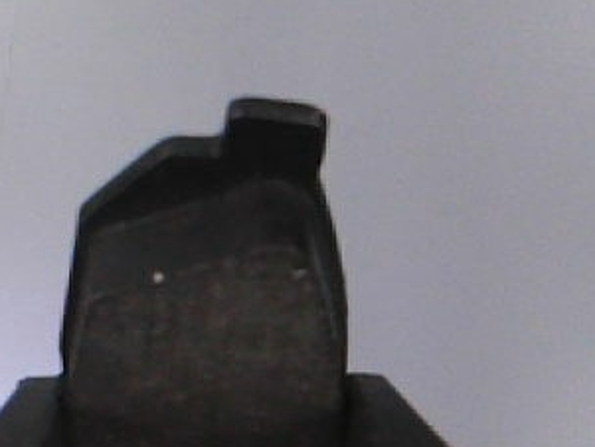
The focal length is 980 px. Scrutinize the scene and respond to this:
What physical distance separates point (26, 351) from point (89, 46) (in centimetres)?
36.1

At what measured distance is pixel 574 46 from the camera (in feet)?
3.73

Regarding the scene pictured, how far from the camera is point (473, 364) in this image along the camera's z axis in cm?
107.1

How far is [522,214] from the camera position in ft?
3.62

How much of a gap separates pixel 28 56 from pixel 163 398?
3.518ft

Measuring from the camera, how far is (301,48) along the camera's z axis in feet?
3.71

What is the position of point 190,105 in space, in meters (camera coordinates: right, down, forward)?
(-0.122, -0.136, 1.115)

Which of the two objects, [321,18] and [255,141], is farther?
[321,18]

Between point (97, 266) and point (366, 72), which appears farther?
point (366, 72)

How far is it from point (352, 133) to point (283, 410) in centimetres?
100.3

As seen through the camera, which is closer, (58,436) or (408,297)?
(58,436)

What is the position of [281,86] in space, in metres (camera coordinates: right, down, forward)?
(-0.018, -0.156, 1.106)

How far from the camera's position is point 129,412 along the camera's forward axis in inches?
4.70

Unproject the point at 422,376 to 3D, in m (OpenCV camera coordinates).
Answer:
(0.132, 0.163, 1.067)

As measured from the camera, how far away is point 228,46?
1131mm

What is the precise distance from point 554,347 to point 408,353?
15.3 centimetres

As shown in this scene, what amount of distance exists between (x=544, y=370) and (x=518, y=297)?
0.08 meters

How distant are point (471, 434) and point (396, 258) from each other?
0.655 feet

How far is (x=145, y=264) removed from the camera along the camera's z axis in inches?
4.61

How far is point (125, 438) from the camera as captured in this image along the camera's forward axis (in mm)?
121

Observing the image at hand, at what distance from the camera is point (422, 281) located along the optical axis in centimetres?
108.6
